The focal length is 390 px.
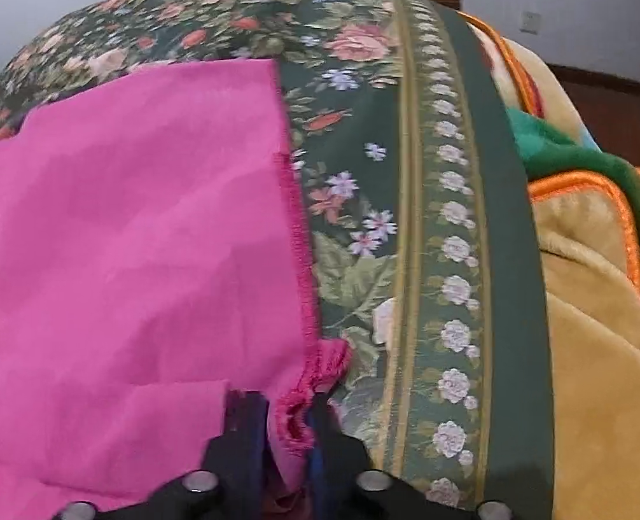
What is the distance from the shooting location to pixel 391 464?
105 mm

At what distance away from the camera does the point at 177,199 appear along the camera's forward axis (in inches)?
6.73

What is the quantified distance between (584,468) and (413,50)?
262mm

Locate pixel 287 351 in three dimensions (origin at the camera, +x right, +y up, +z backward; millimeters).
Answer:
(-11, -30, -127)

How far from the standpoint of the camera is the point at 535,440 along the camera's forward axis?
0.341ft

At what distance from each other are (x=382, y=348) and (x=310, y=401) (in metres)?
0.03

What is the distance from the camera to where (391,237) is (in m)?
0.16

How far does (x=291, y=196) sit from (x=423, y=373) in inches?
3.48

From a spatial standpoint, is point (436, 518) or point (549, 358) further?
point (549, 358)

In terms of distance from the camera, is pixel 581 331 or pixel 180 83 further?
pixel 180 83

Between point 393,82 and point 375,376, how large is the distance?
177 millimetres

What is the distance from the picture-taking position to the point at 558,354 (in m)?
0.13

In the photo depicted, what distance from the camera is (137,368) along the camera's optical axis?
121mm

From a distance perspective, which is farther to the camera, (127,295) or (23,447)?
(127,295)

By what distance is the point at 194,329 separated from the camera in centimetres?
13.0

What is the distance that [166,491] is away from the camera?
0.215 ft

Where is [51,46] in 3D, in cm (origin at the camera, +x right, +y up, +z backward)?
(-38.6, 34.3, -42.6)
